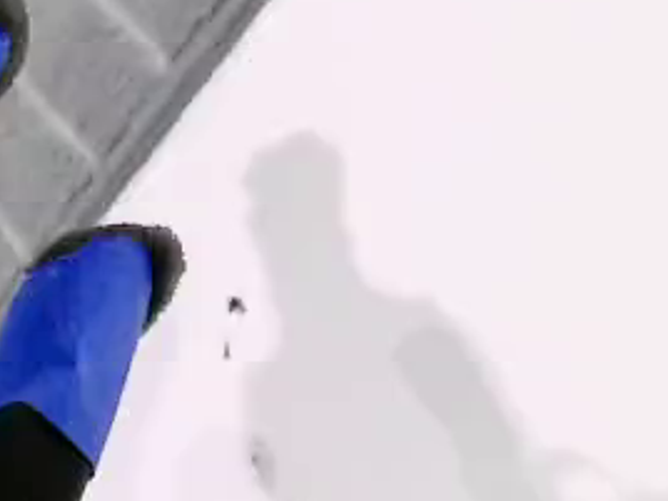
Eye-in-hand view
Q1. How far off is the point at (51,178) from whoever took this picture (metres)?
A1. Maybe 0.226 metres.

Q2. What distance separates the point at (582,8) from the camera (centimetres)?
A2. 18.4 centimetres or so.

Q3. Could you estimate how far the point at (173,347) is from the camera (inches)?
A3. The point at (173,347) sits about 8.6 inches away.

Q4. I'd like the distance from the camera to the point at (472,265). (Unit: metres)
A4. I'd estimate 0.194 metres.

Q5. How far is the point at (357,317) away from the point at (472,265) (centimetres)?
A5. About 2.3 centimetres, straight-line.

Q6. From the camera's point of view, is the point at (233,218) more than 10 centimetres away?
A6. yes

